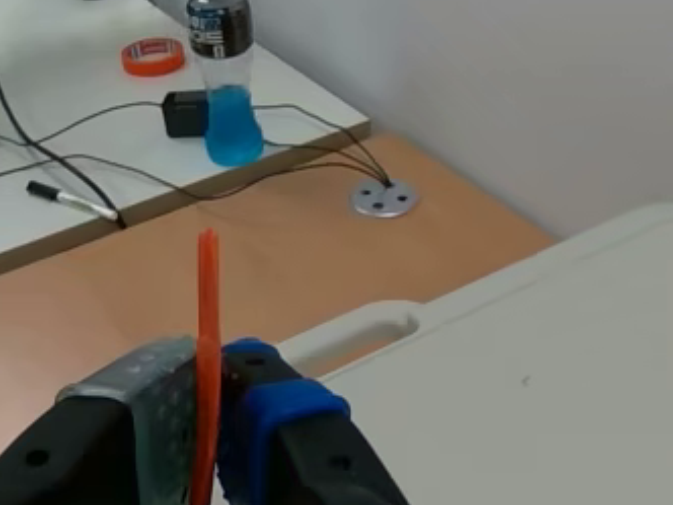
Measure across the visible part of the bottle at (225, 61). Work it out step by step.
True size: about 5.8 cm
Edge pixels: (200, 64), (252, 59)
Size in the image = sqrt((252 - 200)^2 + (64 - 59)^2) = 52 px
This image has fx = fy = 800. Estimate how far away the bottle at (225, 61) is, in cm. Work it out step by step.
Distance from the camera = focal length * true size / size in the image = 800 * 5.8 / 52 = 89.2 cm
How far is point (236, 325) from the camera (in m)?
0.754
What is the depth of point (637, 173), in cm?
69.6
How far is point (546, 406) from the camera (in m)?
0.373
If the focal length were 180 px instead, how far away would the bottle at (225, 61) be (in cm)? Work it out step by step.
Distance from the camera = focal length * true size / size in the image = 180 * 5.8 / 52 = 20.1 cm
